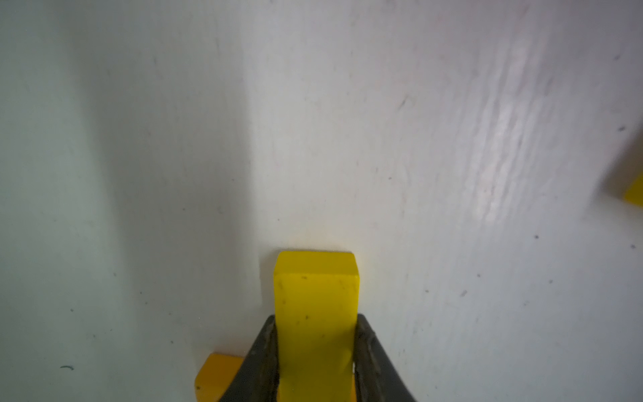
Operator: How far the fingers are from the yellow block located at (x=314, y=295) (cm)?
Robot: 2.4 centimetres
